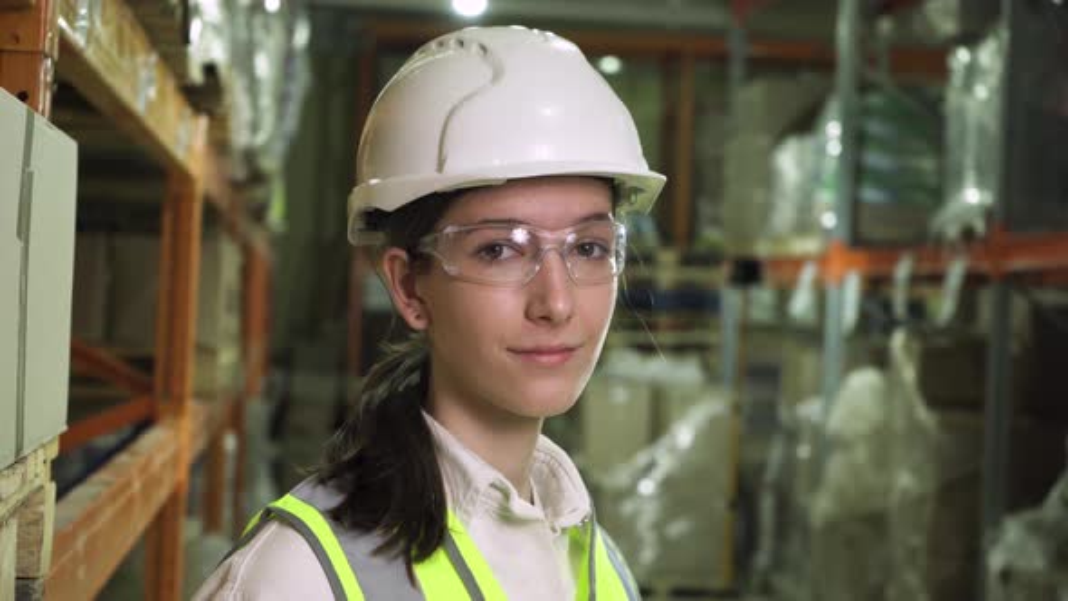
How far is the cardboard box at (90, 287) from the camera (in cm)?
336.9
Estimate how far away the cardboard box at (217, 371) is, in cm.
401.2
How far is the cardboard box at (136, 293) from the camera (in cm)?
346.7
